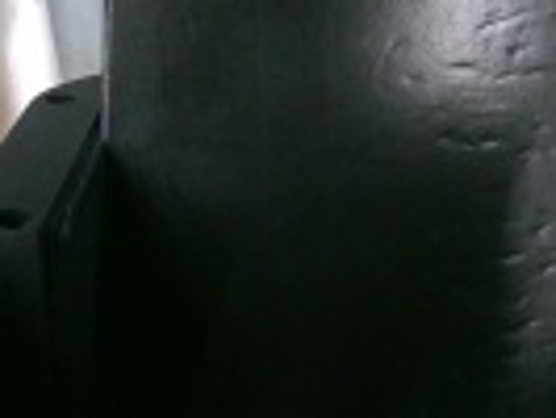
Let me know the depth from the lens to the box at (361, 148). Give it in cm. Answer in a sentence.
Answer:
The distance from the camera to the box at (361, 148) is 8.6 cm.
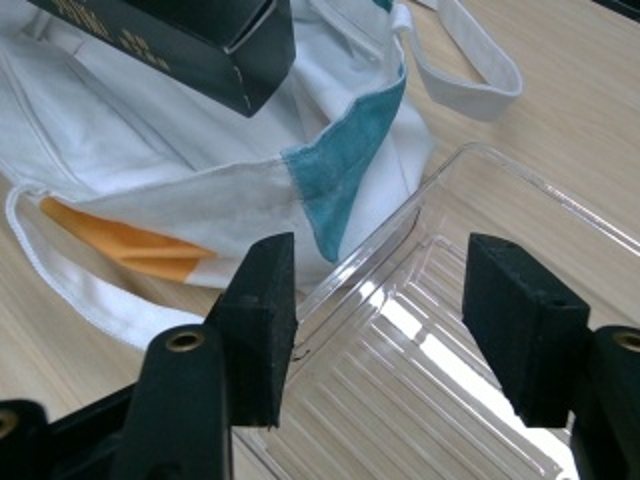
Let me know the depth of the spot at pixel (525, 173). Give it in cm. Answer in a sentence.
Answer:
The distance from the camera to the spot at pixel (525, 173) is 28.7 cm.
